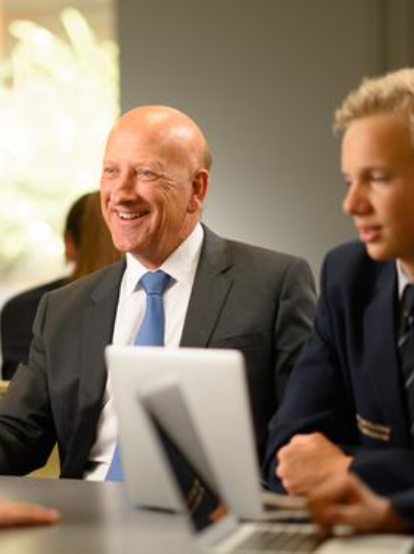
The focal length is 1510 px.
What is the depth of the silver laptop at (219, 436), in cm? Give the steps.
Edge pixels: (181, 348), (181, 511)
Physical size ≈ 25.0 cm
Apparent size = 511 − 348 = 163 px
Depth = focal length × physical size / apparent size = 1510 × 25.0 / 163 = 231.6 cm
